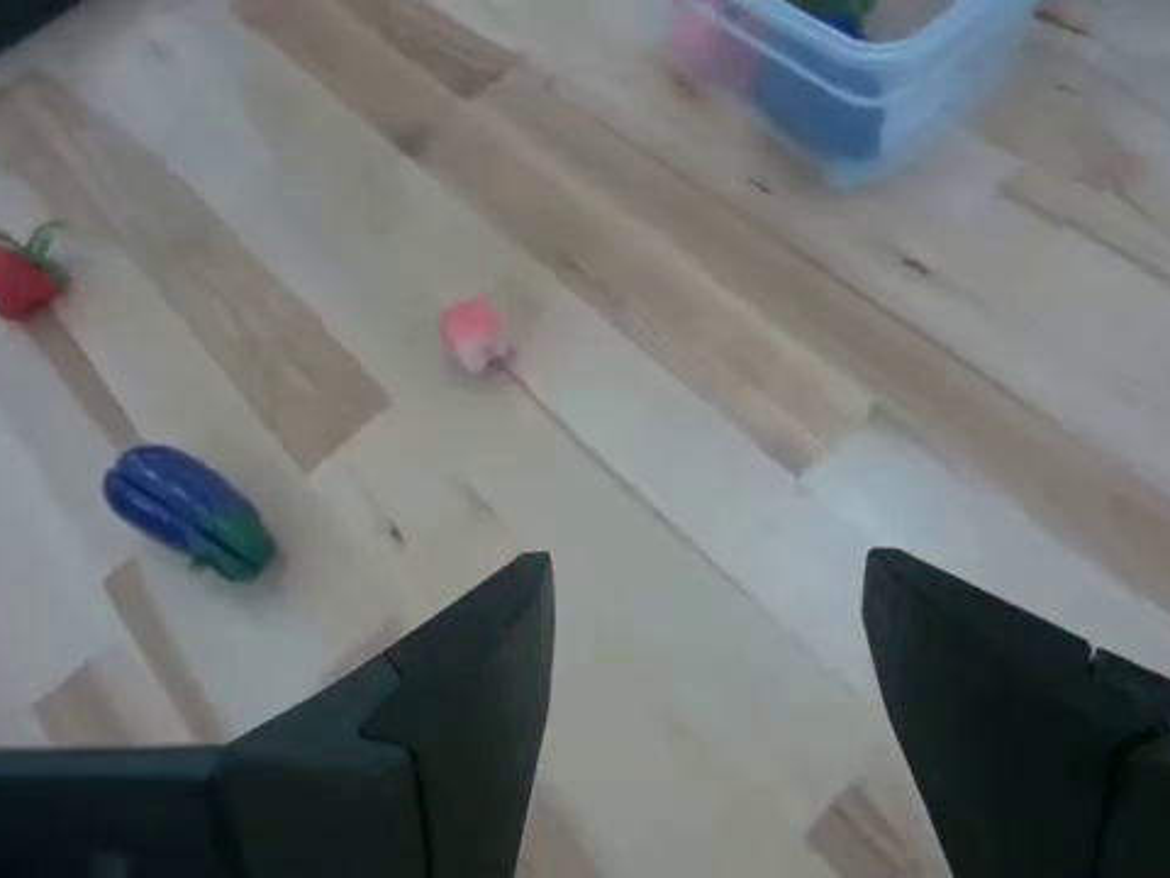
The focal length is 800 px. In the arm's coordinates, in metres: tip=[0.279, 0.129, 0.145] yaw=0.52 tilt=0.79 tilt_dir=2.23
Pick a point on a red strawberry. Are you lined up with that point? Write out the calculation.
Red strawberry: pixel (18, 276)
Where the gripper would land if it went straight down: (741, 707)
Offset right in the picture ≈ -0.331 m
Offset up in the picture ≈ 0.197 m
Picture right, in the arm's axes = (cos(yaw), sin(yaw)) = (cos(0.52), sin(0.52)) = (0.868, 0.497)
Picture up, in the arm's axes = (-sin(yaw), cos(yaw)) = (-0.497, 0.868)
Move = offset right × picture right + offset up × picture up = -0.331 × (0.868, 0.497) + 0.197 × (-0.497, 0.868) = (-0.385, 0.006) m
Target = tip + move = (0.279, 0.129) + (-0.385, 0.006) = (-0.106, 0.135) m
Distance to move = √((-0.385)² + 0.006²) = 0.385 m
Lined up (within 0.02 m)? 0.385 ≥ 0.02, so no
